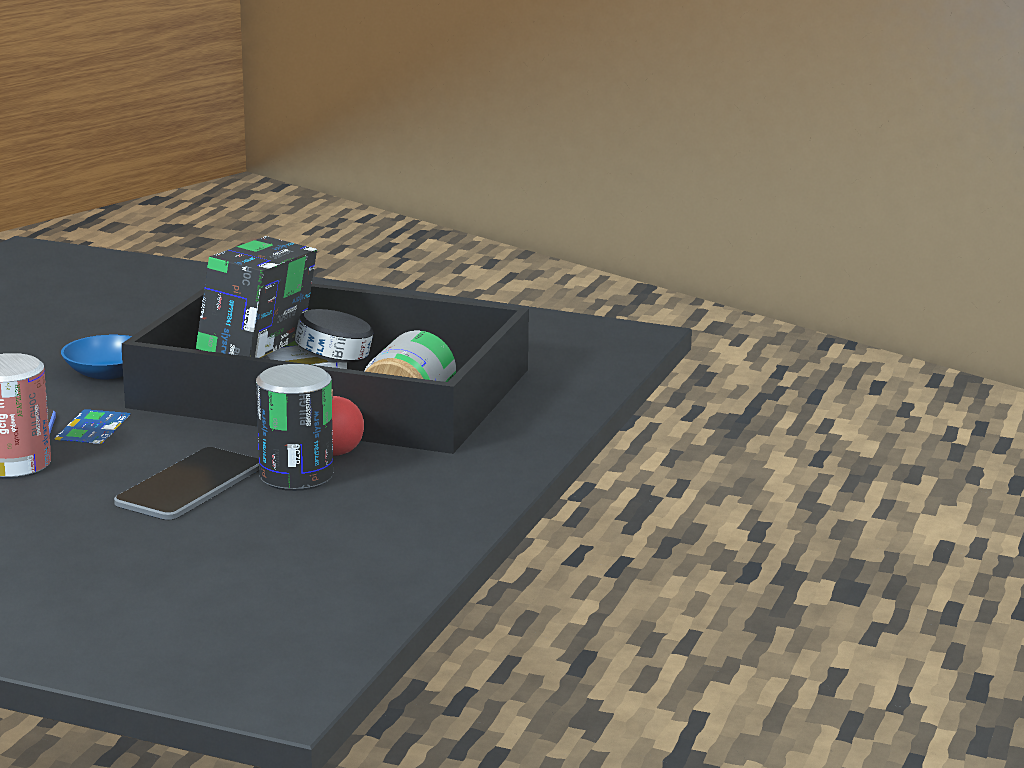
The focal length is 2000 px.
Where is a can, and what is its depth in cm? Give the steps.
Location: (334, 335)
Edge pixels: (297, 327), (370, 344)
Size in the image = sqrt((370 - 297)^2 + (344 - 327)^2) = 75 px
Real size ≈ 8.4 cm
Depth = focal length * real size / size in the image = 2000 * 8.4 / 75 = 224.0 cm
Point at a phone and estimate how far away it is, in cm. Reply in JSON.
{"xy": [187, 483], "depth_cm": 198.0}
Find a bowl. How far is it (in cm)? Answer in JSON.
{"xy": [96, 356], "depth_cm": 230.9}
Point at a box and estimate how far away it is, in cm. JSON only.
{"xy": [255, 297], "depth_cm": 213.8}
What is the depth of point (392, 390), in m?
2.074
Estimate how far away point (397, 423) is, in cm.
208.6
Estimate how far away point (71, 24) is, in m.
5.197
